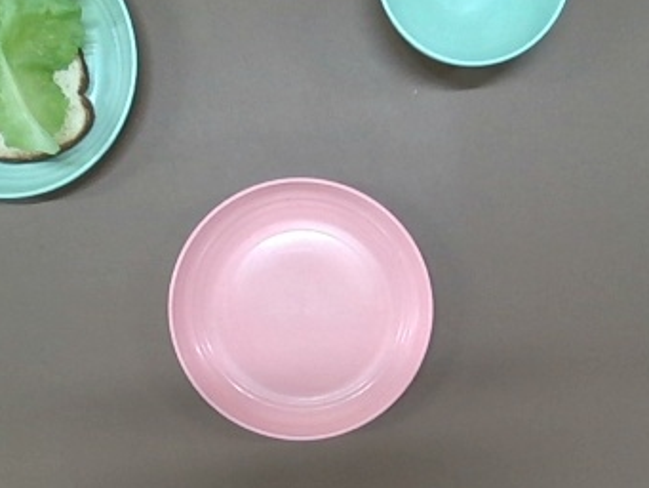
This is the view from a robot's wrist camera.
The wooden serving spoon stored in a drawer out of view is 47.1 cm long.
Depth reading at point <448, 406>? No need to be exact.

That's 23 inches.

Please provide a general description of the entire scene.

An empty pink plate rests on a plain greyish-brown surface. At the upper left, a partly visible teal plate holds a slice of bread topped with a green lettuce leaf. Part of another teal dish, which appears empty, is visible at the top edge.

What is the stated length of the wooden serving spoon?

The stated length of the wooden serving spoon is 47.1 cm.

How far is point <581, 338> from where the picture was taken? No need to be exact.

It's roughly 23 inches from the lens.

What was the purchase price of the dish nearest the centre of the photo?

The purchase price of that dish cannot be determined from the photo.

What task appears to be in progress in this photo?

It appears that a simple meal, possibly a sandwich, is being prepared or served.

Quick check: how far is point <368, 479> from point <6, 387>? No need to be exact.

Approximately 12 inches.

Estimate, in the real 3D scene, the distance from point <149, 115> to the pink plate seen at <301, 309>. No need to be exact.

About 7 inches.

